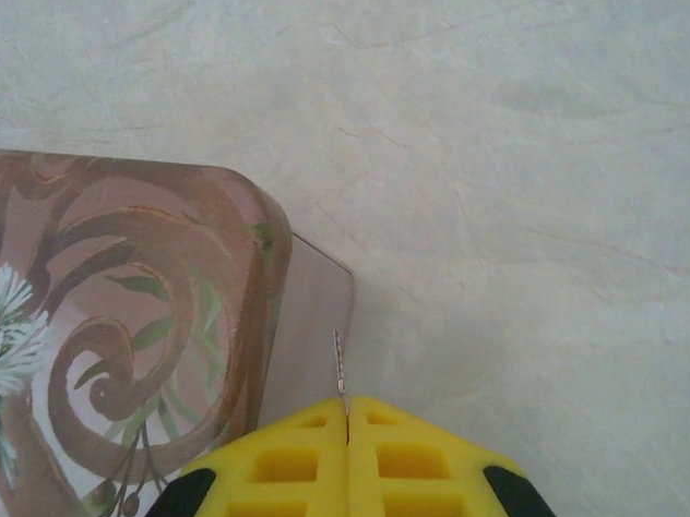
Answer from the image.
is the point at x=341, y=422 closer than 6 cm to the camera nope
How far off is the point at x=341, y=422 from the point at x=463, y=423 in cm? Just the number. 8.0
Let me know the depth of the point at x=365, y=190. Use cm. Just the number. 16.8
